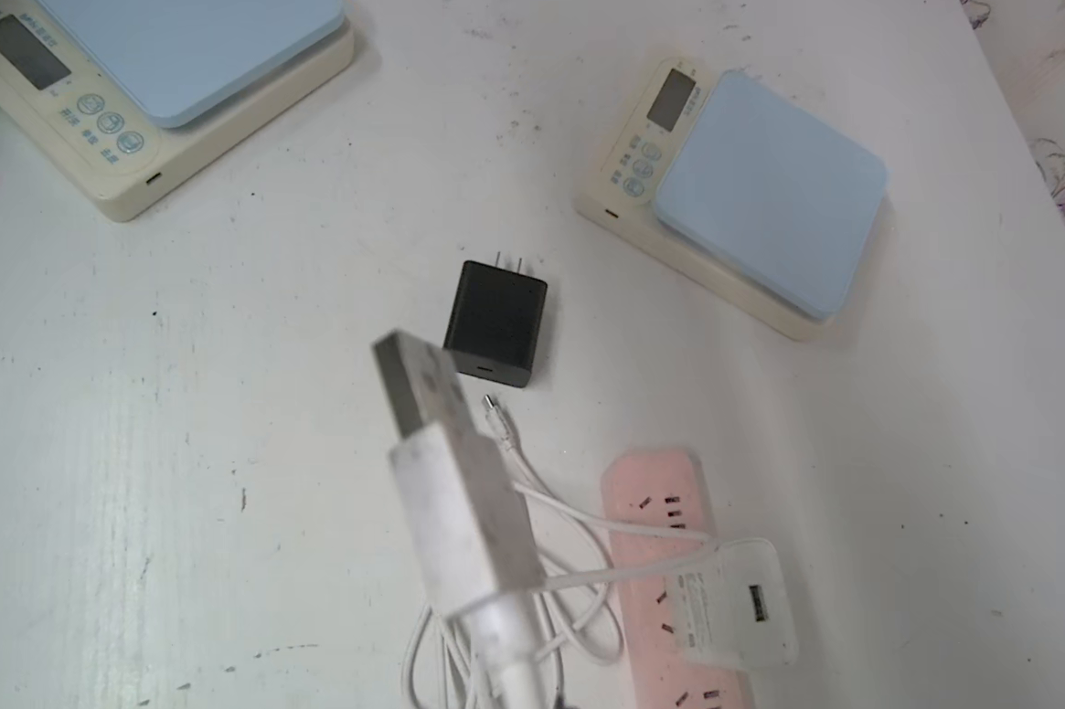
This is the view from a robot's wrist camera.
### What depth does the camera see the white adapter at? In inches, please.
9

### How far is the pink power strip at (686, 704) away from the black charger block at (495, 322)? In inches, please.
8

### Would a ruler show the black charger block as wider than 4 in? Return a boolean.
False

